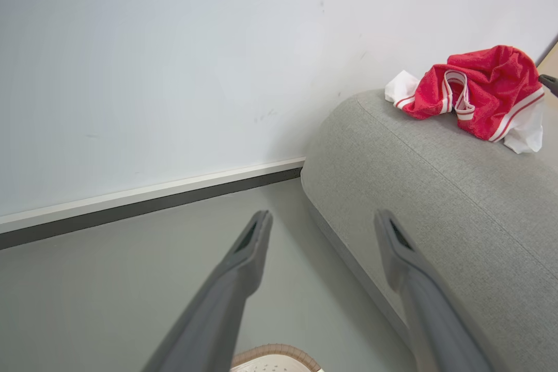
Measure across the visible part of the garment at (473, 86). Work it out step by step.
Actual size: about 12.7 cm
Endpoints: (459, 127), (486, 49)
Size in the image = sqrt((486 - 459)^2 + (127 - 49)^2) = 83 px
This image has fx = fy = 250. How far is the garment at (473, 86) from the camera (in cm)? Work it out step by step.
Depth = focal length * actual size / size in the image = 250 * 12.7 / 83 = 38.3 cm
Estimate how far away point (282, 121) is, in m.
0.58
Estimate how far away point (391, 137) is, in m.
0.39
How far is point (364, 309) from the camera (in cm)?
53.2
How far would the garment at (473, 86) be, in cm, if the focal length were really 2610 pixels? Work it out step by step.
Depth = focal length * actual size / size in the image = 2610 * 12.7 / 83 = 399.4 cm
